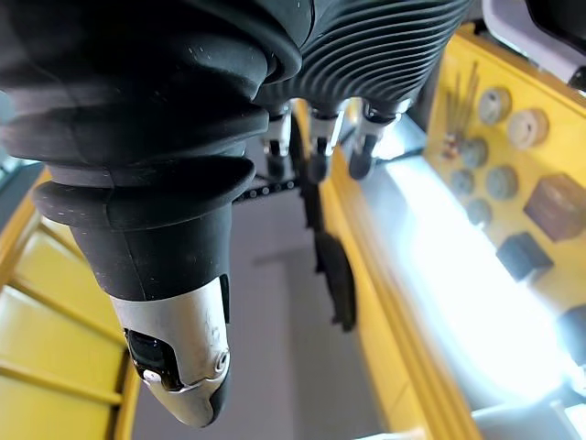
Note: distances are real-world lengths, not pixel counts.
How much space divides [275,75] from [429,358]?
357 mm

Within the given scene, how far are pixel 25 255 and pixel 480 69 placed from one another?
1.11 m

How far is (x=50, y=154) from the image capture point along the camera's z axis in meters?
0.05

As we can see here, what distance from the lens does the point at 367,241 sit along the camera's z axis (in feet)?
1.44

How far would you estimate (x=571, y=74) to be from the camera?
26.7 cm

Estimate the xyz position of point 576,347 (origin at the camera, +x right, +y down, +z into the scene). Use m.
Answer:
(0.629, 0.248, 0.577)

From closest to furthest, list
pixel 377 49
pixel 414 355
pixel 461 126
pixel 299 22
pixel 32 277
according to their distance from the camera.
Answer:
pixel 299 22, pixel 377 49, pixel 414 355, pixel 32 277, pixel 461 126

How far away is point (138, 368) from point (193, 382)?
0.048 feet

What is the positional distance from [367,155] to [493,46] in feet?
2.77

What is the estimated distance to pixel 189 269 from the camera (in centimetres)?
6.1

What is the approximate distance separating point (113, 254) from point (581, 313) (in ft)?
2.85

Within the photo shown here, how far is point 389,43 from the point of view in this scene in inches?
3.52

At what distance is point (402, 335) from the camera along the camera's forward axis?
34.5 cm

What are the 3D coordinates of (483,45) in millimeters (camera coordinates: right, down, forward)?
(524, -488, 714)

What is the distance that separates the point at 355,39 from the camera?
0.282ft

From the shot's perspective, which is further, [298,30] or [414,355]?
[414,355]

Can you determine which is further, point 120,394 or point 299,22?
point 120,394

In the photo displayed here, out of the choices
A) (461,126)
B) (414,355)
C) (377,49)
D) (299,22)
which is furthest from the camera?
(461,126)

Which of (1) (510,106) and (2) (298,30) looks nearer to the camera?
(2) (298,30)

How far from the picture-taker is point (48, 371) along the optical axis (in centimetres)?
49.6

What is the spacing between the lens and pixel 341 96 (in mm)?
116

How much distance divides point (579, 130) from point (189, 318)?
774 millimetres

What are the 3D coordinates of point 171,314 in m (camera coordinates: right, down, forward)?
(-0.026, 0.019, 0.064)
